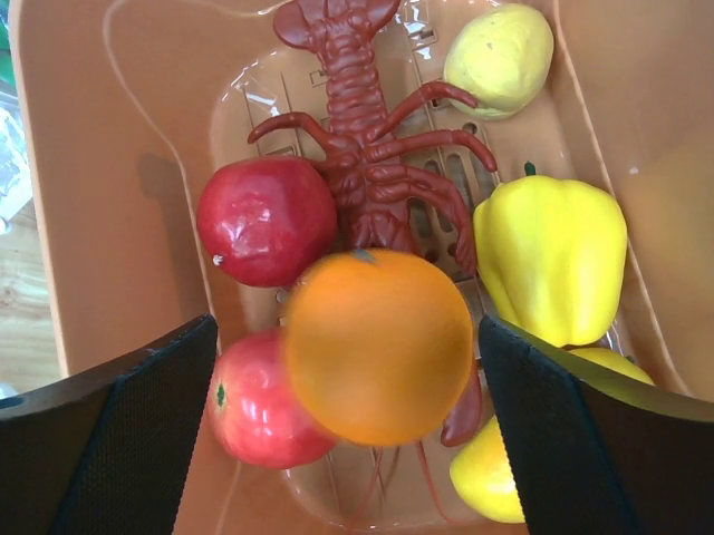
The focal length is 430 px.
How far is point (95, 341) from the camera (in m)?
0.192
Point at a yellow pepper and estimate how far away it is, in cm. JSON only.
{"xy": [549, 256], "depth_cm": 20.9}
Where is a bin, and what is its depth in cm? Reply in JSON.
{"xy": [112, 223], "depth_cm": 22.0}
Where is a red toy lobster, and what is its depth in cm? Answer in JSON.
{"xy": [357, 100], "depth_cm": 26.7}
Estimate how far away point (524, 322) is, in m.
0.224
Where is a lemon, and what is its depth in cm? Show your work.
Position in the image: (500, 58)
Edge pixels: (455, 39), (543, 83)
Apparent size = √((543 − 455)² + (83 − 39)²) = 98 px
Real size ≈ 5.6 cm
Distance = focal length × real size ÷ apparent size = 430 × 5.6 ÷ 98 = 24.6 cm
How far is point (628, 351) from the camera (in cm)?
24.7
